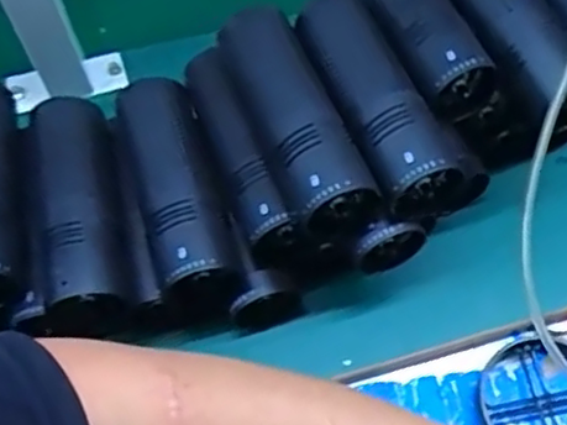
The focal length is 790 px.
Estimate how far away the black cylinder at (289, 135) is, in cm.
51.8
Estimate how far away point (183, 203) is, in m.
0.53
